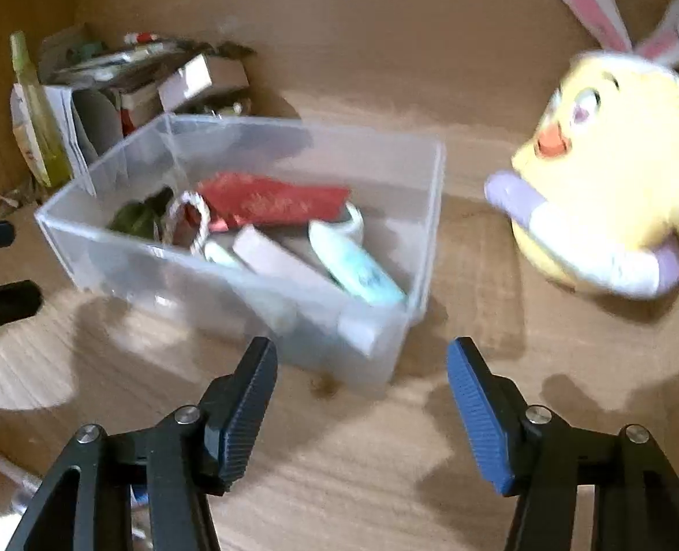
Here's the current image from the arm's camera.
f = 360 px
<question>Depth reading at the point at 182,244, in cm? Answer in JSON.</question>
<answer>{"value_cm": 26.0}</answer>
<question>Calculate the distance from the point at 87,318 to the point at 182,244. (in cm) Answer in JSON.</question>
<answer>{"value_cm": 9.7}</answer>
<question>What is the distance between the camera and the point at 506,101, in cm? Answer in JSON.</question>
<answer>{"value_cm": 27.5}</answer>
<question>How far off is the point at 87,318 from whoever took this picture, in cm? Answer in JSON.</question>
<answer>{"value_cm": 21.9}</answer>
